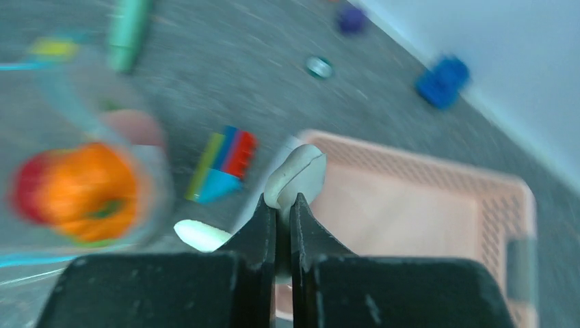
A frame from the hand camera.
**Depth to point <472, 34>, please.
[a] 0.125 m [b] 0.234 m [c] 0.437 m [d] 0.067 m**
[c]

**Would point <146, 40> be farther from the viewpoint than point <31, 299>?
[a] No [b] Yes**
[b]

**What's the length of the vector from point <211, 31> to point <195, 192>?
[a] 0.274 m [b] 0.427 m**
[a]

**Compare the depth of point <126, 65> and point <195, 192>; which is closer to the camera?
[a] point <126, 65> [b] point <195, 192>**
[b]

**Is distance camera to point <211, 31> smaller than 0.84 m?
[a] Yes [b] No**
[a]

